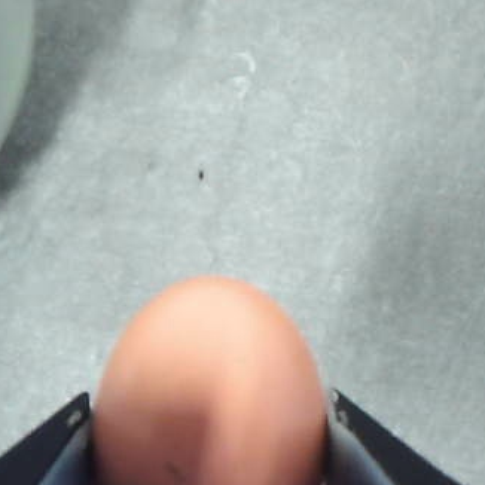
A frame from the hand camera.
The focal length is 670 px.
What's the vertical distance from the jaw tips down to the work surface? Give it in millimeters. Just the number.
145

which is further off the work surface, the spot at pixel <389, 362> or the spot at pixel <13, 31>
spot at pixel <13, 31>

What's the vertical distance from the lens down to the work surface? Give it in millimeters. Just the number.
279

